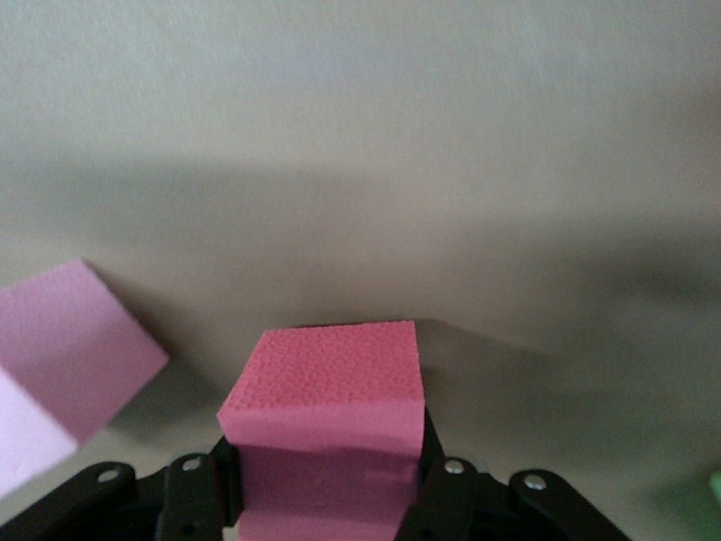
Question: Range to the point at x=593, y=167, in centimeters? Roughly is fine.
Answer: 16 centimeters

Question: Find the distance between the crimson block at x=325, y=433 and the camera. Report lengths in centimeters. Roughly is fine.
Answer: 12 centimeters

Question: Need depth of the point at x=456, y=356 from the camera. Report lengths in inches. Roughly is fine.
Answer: 7 inches

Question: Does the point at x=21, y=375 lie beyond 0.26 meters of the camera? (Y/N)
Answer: N

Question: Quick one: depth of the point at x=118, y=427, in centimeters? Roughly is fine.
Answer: 21 centimeters

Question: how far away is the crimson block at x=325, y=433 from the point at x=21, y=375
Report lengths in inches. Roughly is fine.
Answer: 4 inches

